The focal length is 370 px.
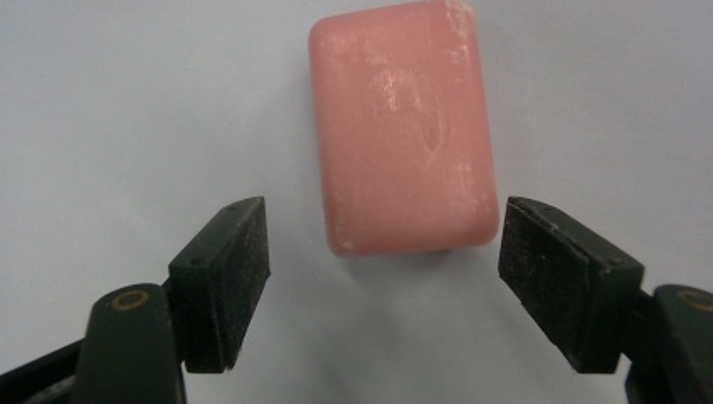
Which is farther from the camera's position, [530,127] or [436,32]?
[530,127]

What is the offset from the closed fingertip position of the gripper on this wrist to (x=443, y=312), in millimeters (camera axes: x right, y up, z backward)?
(22, -31, -18)

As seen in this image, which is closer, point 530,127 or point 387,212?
point 387,212

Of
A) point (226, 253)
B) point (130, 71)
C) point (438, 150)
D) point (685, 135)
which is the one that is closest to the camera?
point (226, 253)

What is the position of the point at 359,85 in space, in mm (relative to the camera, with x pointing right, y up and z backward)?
(1, 35, -107)

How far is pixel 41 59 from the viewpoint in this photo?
0.15m

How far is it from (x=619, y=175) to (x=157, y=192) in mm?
172

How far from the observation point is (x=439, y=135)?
0.340 ft

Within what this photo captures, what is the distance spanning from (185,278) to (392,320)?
84 mm

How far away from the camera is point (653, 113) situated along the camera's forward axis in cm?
12.5

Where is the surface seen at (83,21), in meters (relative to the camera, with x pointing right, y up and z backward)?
(-0.114, 0.076, -0.152)

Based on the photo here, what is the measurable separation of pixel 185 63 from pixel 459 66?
0.11 m

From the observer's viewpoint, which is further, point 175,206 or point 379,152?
point 175,206

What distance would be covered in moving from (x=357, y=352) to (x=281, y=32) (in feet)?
0.41

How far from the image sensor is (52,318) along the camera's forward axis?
14.7 cm

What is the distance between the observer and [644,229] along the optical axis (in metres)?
0.12

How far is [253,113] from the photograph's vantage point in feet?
0.47

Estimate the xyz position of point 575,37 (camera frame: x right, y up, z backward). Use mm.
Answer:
(79, 59, -129)

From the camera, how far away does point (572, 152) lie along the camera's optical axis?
12.8cm

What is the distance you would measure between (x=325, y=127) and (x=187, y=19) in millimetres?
87

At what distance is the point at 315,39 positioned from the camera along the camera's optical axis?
0.368 ft

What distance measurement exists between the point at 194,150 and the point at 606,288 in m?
0.14

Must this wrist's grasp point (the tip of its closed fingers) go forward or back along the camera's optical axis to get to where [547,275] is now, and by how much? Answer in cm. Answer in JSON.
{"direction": "back", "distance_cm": 3.3}

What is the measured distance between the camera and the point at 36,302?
149 millimetres

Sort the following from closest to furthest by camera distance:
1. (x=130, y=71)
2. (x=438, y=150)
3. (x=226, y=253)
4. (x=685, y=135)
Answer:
(x=226, y=253), (x=438, y=150), (x=685, y=135), (x=130, y=71)

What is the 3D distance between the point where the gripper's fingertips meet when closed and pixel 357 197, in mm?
14

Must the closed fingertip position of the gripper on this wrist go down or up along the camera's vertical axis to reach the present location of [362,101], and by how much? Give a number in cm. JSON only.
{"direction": "up", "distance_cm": 3.8}
